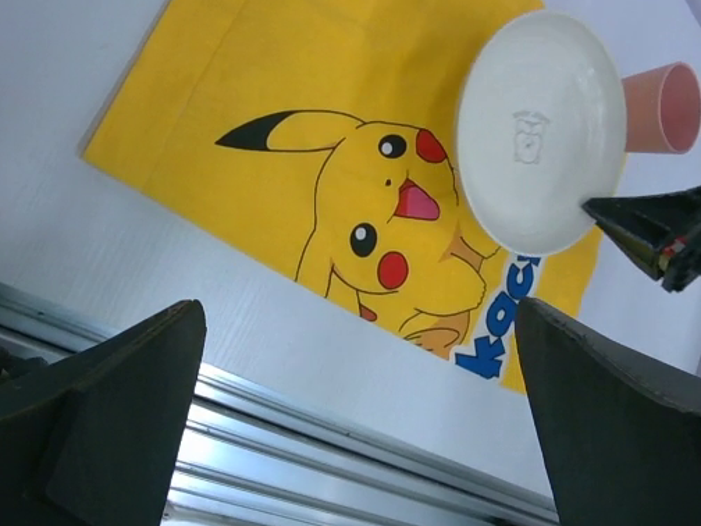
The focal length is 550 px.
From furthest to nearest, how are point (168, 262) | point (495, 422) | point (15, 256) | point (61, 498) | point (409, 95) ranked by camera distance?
1. point (495, 422)
2. point (409, 95)
3. point (168, 262)
4. point (15, 256)
5. point (61, 498)

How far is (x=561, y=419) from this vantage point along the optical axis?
4.56 inches

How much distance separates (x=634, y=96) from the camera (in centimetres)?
51.2

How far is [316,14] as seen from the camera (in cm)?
42.6

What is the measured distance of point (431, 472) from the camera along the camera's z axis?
54.8 cm

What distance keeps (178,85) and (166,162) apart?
54mm

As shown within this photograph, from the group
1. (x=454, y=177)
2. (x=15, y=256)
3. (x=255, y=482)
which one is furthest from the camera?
(x=454, y=177)

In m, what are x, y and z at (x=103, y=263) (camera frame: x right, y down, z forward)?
(-0.163, 0.000, 0.359)

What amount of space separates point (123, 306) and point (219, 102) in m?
0.158

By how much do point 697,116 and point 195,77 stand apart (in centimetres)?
48.7

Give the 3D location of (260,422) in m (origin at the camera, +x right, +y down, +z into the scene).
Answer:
(-0.071, 0.126, 0.436)

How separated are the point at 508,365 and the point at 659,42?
495mm

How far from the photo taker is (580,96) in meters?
0.487

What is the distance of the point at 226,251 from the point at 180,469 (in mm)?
163

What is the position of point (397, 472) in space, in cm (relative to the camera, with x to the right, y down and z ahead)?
(4.4, 19.8, 52.0)

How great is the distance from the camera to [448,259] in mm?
528

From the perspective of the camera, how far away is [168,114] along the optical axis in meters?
0.370

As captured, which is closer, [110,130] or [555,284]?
[110,130]

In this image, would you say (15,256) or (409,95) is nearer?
(15,256)

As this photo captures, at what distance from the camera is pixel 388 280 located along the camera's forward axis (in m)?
0.490

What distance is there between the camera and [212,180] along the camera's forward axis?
392mm

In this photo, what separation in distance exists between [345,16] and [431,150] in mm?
143

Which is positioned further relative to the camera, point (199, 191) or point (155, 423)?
point (199, 191)
